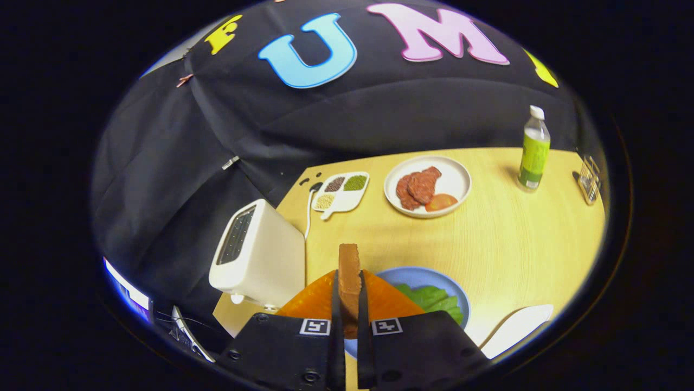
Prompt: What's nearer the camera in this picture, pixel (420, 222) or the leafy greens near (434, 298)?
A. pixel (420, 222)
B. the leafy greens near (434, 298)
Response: B

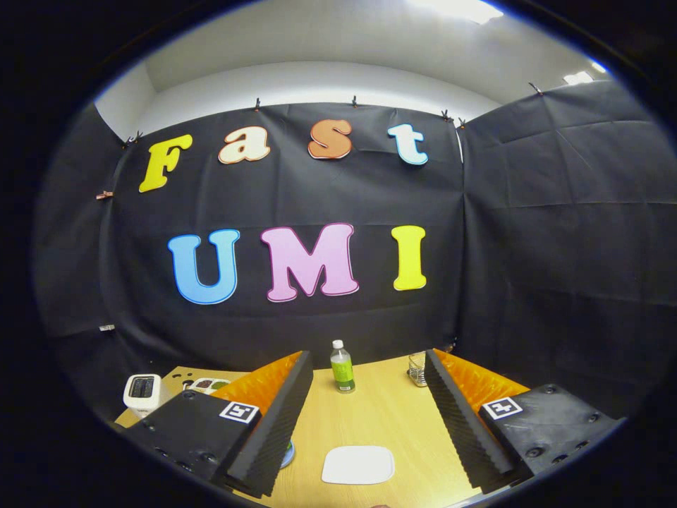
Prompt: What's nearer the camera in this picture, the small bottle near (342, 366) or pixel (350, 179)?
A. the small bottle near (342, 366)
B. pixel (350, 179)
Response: A

